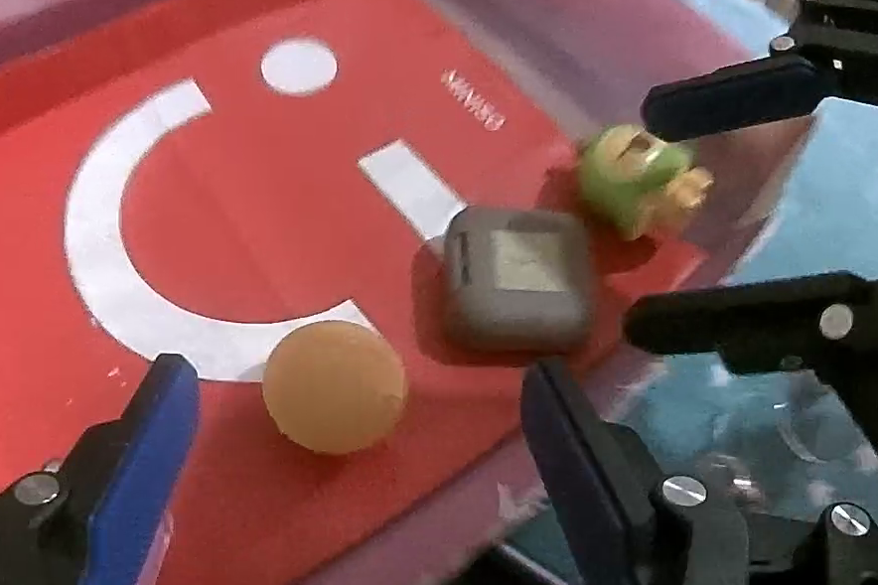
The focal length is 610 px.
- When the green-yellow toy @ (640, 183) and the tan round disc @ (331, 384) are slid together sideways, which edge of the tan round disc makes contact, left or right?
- right
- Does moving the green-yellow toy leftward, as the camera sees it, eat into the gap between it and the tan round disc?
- yes
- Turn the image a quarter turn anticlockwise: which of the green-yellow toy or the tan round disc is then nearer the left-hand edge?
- the green-yellow toy
